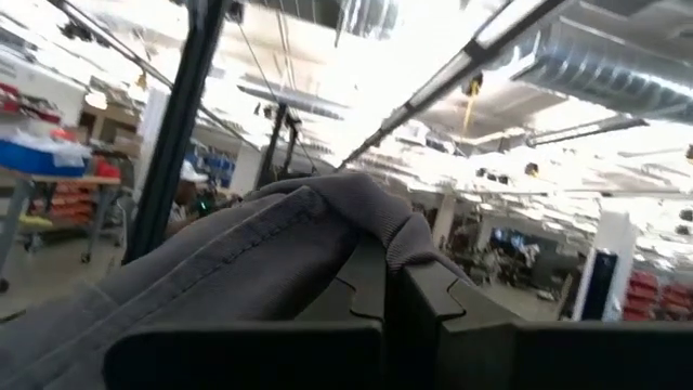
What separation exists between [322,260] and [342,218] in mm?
15

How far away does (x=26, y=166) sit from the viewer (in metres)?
2.906

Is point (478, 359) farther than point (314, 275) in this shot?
No

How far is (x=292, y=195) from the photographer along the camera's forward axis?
0.111 m

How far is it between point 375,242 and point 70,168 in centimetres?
411.8

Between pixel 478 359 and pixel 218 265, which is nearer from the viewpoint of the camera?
pixel 478 359

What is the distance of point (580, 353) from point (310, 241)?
0.267 ft

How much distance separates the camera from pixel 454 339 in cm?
5.2

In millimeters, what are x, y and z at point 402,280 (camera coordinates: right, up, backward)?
(13, -19, -78)

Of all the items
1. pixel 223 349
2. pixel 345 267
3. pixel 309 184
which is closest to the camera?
pixel 223 349

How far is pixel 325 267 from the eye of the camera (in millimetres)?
104

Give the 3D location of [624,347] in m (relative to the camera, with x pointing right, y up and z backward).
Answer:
(0.028, -0.015, -0.035)

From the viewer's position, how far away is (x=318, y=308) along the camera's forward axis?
0.063 meters

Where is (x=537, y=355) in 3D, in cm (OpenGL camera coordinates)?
(1.9, -1.6, -3.5)

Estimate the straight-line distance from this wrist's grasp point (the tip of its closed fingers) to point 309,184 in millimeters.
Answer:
32

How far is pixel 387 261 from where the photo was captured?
86 millimetres

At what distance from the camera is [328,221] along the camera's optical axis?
11.2cm

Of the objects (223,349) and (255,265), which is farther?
(255,265)

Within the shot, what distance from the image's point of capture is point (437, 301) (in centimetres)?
6.5

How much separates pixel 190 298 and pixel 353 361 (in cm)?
8.3

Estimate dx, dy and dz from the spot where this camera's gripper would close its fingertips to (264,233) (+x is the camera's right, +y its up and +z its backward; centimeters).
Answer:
(-3.6, 0.7, -0.1)

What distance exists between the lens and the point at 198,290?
0.338 ft

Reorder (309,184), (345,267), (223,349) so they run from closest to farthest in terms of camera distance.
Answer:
1. (223,349)
2. (345,267)
3. (309,184)
